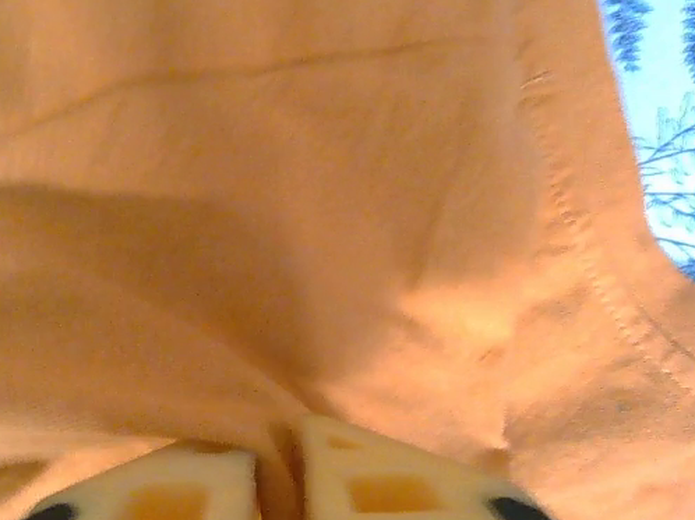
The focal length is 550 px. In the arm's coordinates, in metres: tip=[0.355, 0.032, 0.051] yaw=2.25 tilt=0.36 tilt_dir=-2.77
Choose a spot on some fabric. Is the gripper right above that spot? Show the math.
Fabric: pixel (275, 438)
Where the gripper would land: (267, 395)
Gap right in the image ≈ -0.001 m
Gap up in the image ≈ 0.005 m (as if seen from straight overhead; perspective puts the point's pixel below the landing spot)
Image right, in the arm's axes = (cos(yaw), sin(yaw)) = (cos(2.25), sin(2.25)) = (-0.628, 0.778)
Image up, in the arm's axes = (-sin(yaw), cos(yaw)) = (-0.778, -0.628)
Move = gap right · image right + gap up · image up = -0.001 · (-0.628, 0.778) + 0.005 · (-0.778, -0.628) = (-0.003, -0.004) m
New position = tip + move = (0.355, 0.032) + (-0.003, -0.004) = (0.352, 0.028) m
Distance to move = √((-0.003)² + (-0.004)²) = 0.005 m
Lined up (within 0.02 m)? 0.005 < 0.02, so yes
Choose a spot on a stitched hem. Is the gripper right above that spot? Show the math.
Stitched hem: pixel (585, 262)
Where the gripper would land: (267, 395)
Gap right in the image ≈ 0.081 m
Gap up in the image ≈ 0.023 m
Image right, in the arm's axes = (cos(yaw), sin(yaw)) = (cos(2.25), sin(2.25)) = (-0.628, 0.778)
Image up, in the arm's axes = (-sin(yaw), cos(yaw)) = (-0.778, -0.628)
Move = gap right · image right + gap up · image up = 0.081 · (-0.628, 0.778) + 0.023 · (-0.778, -0.628) = (-0.069, 0.049) m
New position = tip + move = (0.355, 0.032) + (-0.069, 0.049) = (0.286, 0.081) m
Distance to move = √((-0.069)² + 0.049²) = 0.085 m
Lined up (within 0.02 m)? 0.085 ≥ 0.02, so no
